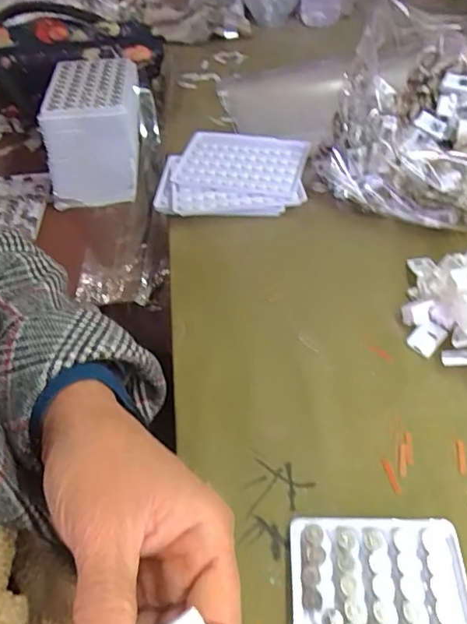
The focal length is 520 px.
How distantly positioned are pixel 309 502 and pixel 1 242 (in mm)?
268

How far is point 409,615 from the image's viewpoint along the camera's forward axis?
273mm

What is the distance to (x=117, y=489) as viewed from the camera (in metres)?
0.213

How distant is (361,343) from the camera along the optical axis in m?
0.402

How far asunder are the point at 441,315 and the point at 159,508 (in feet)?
0.880

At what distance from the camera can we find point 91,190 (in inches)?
23.25

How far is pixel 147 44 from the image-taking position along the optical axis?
649mm

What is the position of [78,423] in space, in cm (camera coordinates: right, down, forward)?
(-7.0, 5.0, 23.9)

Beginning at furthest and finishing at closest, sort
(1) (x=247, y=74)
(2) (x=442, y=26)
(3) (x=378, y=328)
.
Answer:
1. (1) (x=247, y=74)
2. (2) (x=442, y=26)
3. (3) (x=378, y=328)

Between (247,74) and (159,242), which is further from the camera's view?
(247,74)

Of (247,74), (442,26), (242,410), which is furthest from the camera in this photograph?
(247,74)

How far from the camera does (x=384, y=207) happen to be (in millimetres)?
478

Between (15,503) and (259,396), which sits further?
(259,396)

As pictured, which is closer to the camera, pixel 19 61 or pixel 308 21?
pixel 19 61

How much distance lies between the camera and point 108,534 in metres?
0.200

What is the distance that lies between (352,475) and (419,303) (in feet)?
0.499

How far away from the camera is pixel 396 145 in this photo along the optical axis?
429 mm

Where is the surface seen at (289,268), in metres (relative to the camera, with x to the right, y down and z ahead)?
(0.049, -0.039, 0.457)

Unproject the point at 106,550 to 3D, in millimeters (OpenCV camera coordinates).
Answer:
(-47, 88, 197)

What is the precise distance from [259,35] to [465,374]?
2.144 feet

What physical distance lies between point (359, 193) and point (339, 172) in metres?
0.029

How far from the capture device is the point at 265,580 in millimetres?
295

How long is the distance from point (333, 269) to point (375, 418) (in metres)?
0.150
